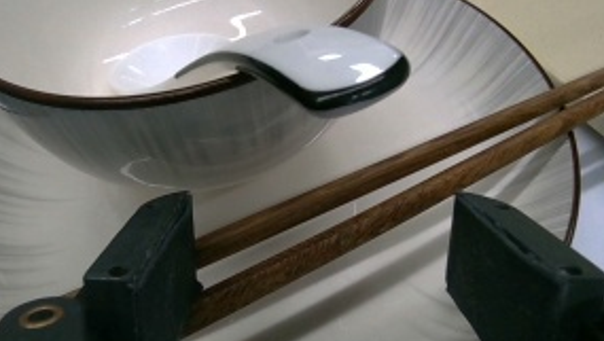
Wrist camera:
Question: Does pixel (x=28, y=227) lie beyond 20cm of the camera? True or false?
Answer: false

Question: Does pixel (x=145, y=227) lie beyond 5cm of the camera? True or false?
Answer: true

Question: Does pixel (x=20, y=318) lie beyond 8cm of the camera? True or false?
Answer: false

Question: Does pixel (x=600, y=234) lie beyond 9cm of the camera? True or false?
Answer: true

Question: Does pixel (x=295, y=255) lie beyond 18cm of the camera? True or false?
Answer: false

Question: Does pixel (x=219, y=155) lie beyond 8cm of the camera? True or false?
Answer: true

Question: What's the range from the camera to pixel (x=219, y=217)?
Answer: The distance from the camera to pixel (x=219, y=217) is 14.8cm.

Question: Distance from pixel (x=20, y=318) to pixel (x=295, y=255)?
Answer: In the real scene, pixel (x=295, y=255) and pixel (x=20, y=318) are separated by 5.0cm, point to point.

